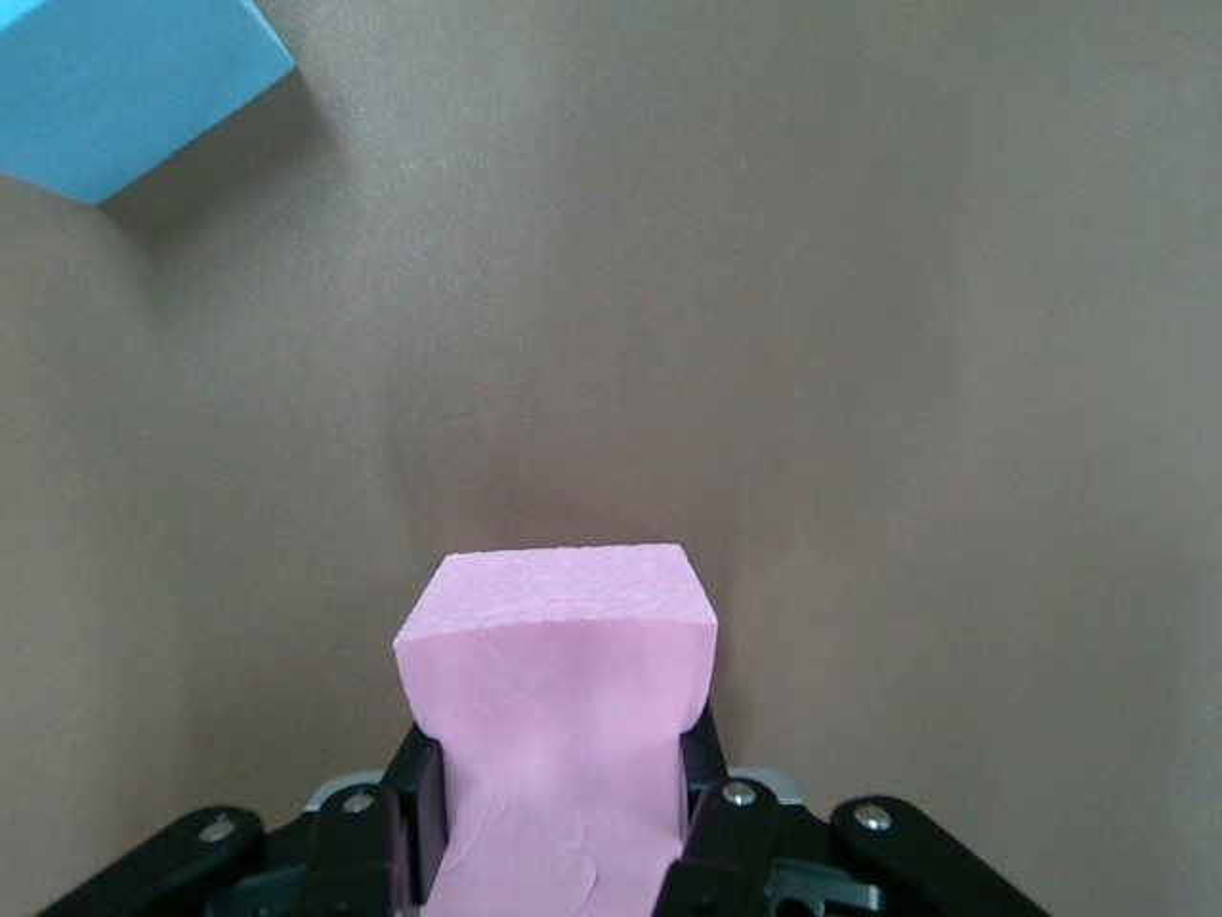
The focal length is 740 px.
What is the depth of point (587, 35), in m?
0.176
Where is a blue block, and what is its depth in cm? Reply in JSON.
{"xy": [111, 85], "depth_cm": 14.4}
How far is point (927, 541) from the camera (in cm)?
19.7
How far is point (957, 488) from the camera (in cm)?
19.5
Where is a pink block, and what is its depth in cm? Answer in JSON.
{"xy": [558, 663], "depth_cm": 13.3}
